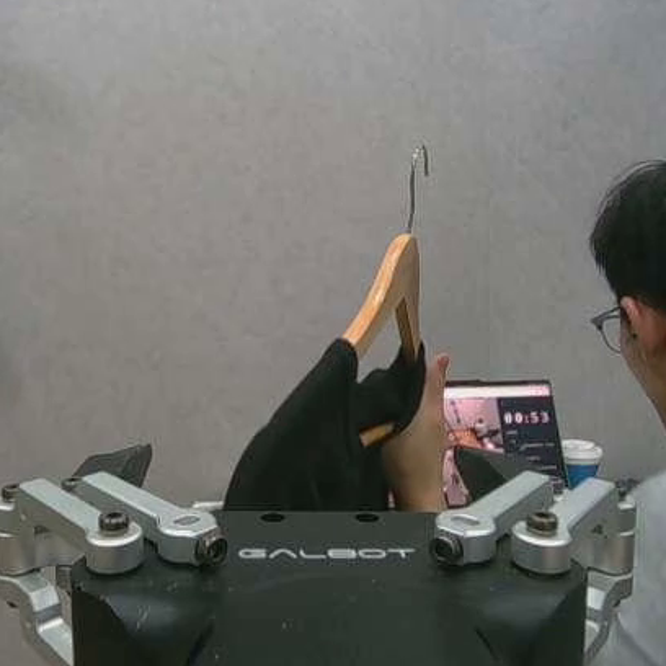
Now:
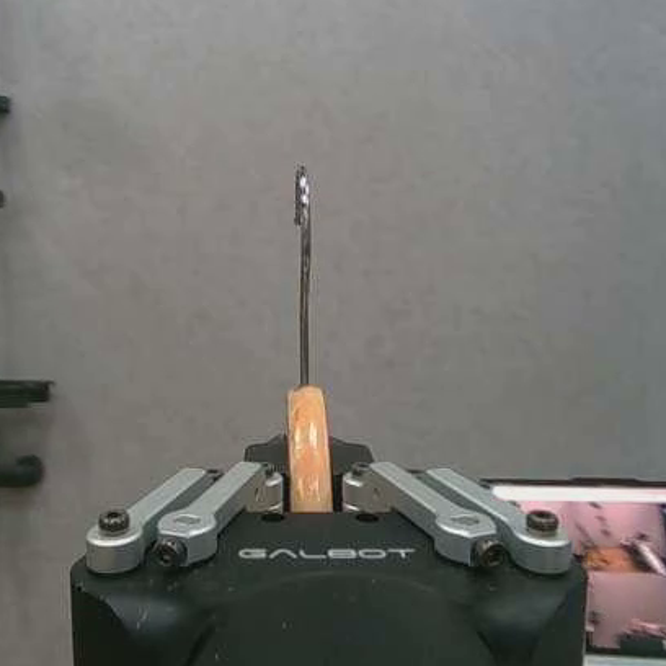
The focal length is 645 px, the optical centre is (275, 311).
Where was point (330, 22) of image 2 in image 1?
[240, 9]
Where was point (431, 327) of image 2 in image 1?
[323, 270]
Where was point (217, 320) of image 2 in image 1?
[139, 264]
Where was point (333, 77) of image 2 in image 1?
[242, 56]
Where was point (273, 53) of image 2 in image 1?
[190, 32]
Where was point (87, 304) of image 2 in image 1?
[16, 250]
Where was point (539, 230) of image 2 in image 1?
[409, 191]
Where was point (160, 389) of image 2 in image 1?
[86, 326]
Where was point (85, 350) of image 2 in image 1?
[14, 291]
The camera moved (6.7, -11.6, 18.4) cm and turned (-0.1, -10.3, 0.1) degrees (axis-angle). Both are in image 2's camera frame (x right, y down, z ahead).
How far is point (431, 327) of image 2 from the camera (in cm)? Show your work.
In image 1: (323, 270)
Lens distortion: small
Corrected for the turn = (323, 270) rotated by (0.1, 10.3, -0.1) degrees = (442, 267)
Disparity in y = 267 - 327 = -60 px
Pixels from centre = 267 - 311 = -44 px
Depth = (focal length * move down - pixels from centre * move ahead) / disparity = (645 * (-11.6) - (-44) * 18.4) / (-60) = (-7482 - (-809.6)) / (-60) = -6672.4 / (-60) = 111.2 cm
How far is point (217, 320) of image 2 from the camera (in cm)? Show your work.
In image 1: (139, 264)
Lens distortion: small
Corrected for the turn = (139, 264) rotated by (0.1, 10.3, -0.1) degrees = (257, 264)
Disparity in y = 264 - 320 = -56 px
Pixels from centre = 264 - 311 = -47 px
Depth = (focal length * move down - pixels from centre * move ahead) / disparity = (645 * (-11.6) - (-47) * 18.4) / (-56) = (-7482 - (-864.8)) / (-56) = -6617.2 / (-56) = 118.2 cm
